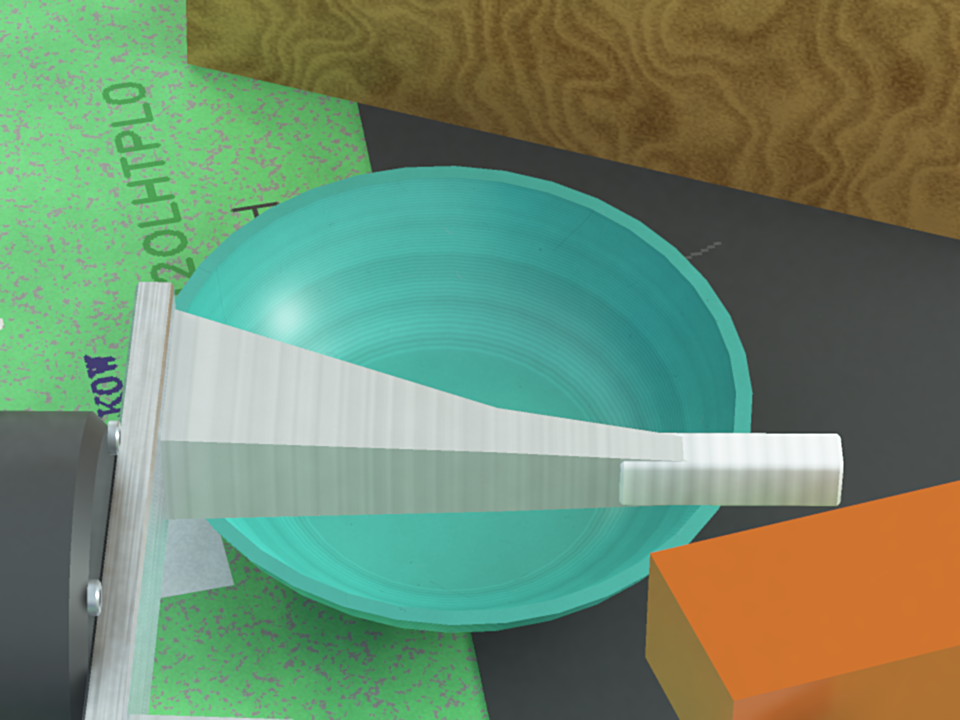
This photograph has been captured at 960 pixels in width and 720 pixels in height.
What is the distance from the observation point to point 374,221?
709 millimetres

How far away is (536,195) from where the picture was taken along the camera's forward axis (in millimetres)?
708

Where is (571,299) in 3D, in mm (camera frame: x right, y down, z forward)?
(18, -12, 709)

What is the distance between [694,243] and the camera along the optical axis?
739 millimetres

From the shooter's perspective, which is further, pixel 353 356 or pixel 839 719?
pixel 353 356

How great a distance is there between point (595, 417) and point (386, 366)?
42 millimetres

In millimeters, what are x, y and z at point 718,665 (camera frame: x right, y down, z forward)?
(33, 42, 509)

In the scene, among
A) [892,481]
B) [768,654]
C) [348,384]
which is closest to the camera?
[768,654]

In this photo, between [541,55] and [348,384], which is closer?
[348,384]

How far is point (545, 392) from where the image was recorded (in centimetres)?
70.6

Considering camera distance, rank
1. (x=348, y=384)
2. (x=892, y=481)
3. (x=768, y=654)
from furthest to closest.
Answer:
(x=892, y=481), (x=348, y=384), (x=768, y=654)

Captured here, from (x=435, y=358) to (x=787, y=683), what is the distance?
21.5 centimetres

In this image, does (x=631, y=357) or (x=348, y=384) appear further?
(x=631, y=357)

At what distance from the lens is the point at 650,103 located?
2.420ft

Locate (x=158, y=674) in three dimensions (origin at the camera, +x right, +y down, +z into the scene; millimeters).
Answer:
(-58, 57, 664)

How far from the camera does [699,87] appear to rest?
73.1 cm

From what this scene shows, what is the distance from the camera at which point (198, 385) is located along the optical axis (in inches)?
22.01

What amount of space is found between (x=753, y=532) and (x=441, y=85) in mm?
239

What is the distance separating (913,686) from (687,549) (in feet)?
0.126

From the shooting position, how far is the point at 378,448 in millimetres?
550

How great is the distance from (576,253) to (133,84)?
4.36 inches

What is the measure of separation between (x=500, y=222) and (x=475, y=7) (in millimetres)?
48

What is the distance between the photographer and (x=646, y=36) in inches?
28.52
